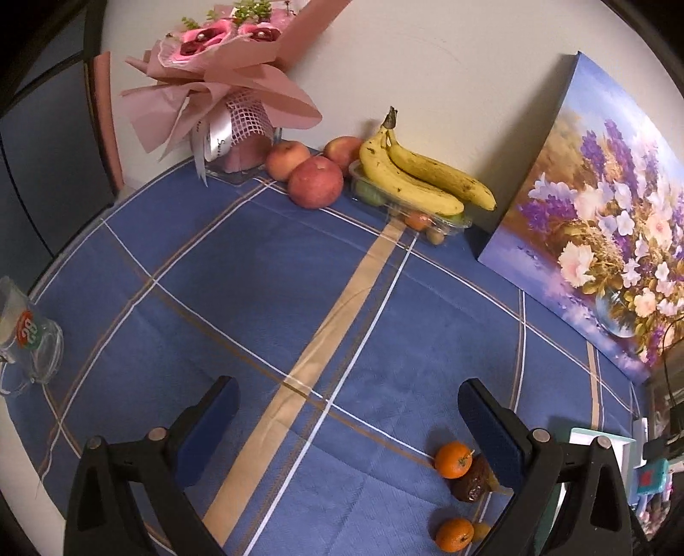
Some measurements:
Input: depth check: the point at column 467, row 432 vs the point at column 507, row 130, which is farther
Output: the point at column 507, row 130
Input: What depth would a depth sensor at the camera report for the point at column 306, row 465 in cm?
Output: roughly 18.8 centimetres
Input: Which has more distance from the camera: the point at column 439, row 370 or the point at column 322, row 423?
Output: the point at column 439, row 370
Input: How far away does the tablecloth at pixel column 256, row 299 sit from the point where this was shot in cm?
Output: roughly 26.3 centimetres
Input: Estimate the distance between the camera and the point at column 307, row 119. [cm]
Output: roughly 23.6 centimetres
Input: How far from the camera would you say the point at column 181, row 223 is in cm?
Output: roughly 29.9 centimetres
